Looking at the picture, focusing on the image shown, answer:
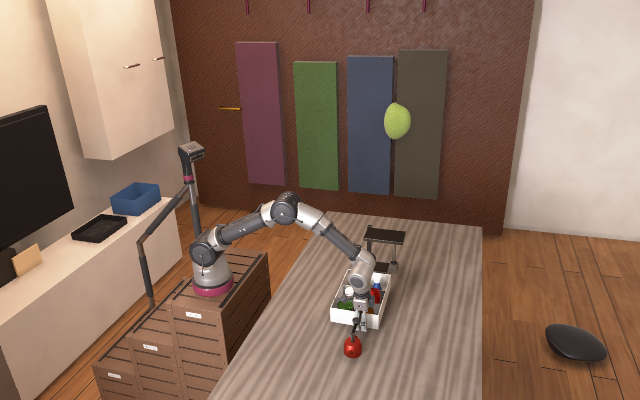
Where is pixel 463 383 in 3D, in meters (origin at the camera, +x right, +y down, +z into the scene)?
(0.499, 0.638, 1.702)

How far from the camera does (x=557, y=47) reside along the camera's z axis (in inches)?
142.80

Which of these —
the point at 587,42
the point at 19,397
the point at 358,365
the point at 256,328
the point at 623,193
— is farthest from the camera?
the point at 623,193

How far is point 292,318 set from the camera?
2054 mm

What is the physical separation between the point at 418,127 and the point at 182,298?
8.076 ft

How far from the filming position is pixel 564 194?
405.3cm

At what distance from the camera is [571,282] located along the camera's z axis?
3.548 m

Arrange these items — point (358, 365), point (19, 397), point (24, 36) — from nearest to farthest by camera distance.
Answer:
point (358, 365)
point (19, 397)
point (24, 36)

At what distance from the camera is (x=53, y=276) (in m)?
2.832

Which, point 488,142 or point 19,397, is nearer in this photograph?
point 19,397

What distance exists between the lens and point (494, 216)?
406.5 cm

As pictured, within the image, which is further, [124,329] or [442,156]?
[442,156]

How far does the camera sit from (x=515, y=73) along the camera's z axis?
3.571 m

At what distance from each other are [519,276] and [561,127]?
123.0 cm

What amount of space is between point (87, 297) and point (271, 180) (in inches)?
75.79

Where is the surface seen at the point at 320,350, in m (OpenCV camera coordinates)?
(0.002, 0.577, 1.874)

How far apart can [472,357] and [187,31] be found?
354.5 cm

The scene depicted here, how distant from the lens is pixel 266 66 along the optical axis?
402.9cm

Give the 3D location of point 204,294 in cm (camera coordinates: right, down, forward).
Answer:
(-49.0, 40.1, 207.4)

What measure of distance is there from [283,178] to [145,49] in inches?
60.98

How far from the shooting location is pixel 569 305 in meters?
3.309

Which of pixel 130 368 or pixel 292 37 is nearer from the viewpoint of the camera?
pixel 130 368

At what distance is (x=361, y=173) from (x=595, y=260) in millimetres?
1954
